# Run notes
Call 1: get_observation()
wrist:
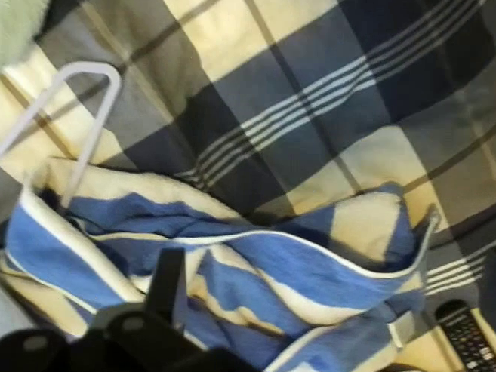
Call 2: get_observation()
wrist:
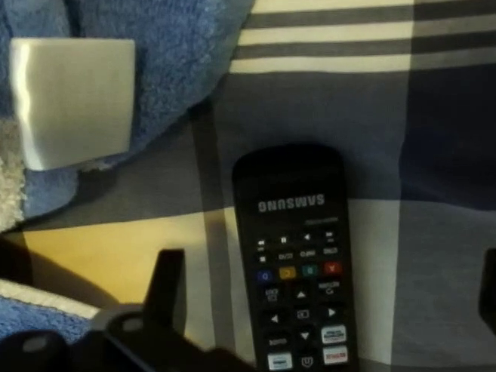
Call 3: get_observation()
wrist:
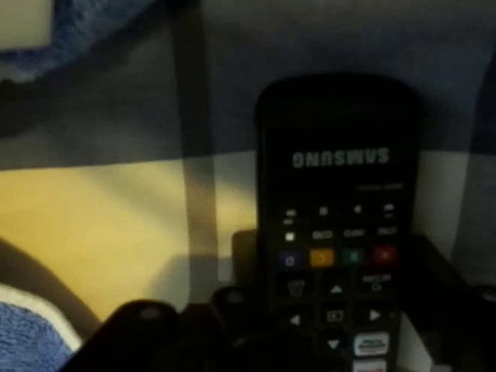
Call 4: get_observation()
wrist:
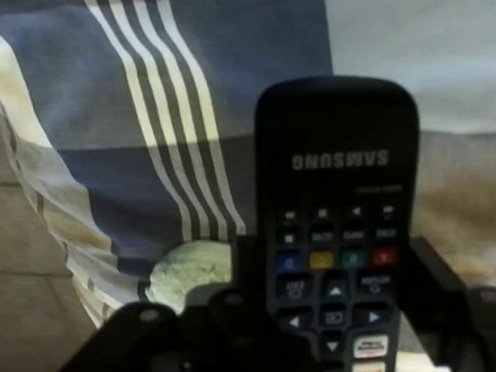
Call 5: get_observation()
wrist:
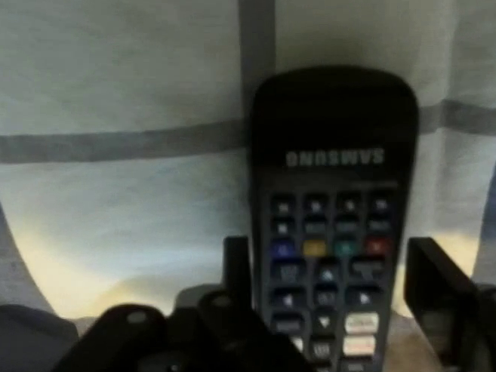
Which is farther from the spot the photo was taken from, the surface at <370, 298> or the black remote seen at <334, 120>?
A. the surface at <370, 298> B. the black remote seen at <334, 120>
A. the surface at <370, 298>
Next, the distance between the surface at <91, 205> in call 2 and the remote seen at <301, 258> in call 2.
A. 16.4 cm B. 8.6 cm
B. 8.6 cm
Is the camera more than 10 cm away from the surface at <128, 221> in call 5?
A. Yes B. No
A. Yes
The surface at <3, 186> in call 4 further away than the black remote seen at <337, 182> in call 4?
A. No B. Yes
B. Yes
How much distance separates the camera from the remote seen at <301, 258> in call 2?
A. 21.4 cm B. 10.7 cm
A. 21.4 cm
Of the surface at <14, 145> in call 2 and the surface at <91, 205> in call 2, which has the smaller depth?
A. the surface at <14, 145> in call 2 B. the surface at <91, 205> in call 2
A. the surface at <14, 145> in call 2
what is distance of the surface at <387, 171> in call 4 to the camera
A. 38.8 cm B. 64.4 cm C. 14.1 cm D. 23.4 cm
C. 14.1 cm
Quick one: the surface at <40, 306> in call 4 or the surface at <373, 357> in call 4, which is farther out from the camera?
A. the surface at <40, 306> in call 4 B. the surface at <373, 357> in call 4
A. the surface at <40, 306> in call 4
